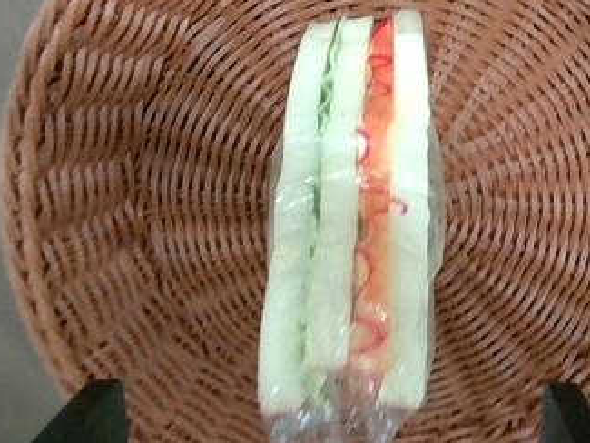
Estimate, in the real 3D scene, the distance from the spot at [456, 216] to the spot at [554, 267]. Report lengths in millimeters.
around 48 millimeters
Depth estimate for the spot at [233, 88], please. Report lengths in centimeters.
around 29.8 centimeters
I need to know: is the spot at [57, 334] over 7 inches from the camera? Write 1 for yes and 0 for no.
1
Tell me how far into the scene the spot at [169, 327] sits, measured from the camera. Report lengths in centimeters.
around 32.3 centimeters
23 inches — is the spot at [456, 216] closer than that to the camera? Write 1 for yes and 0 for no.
1
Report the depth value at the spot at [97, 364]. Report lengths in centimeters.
around 29.9 centimeters
